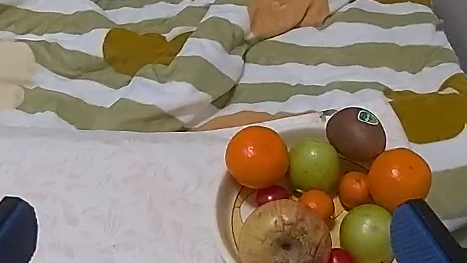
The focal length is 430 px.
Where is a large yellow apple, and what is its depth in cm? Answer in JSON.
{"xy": [285, 245], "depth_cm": 29.9}
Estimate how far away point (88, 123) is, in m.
0.730
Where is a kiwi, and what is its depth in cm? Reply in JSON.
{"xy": [356, 132], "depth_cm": 37.4}
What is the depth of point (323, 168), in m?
0.375
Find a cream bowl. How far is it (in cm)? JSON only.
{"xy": [228, 249], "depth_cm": 33.5}
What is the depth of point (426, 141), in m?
0.577
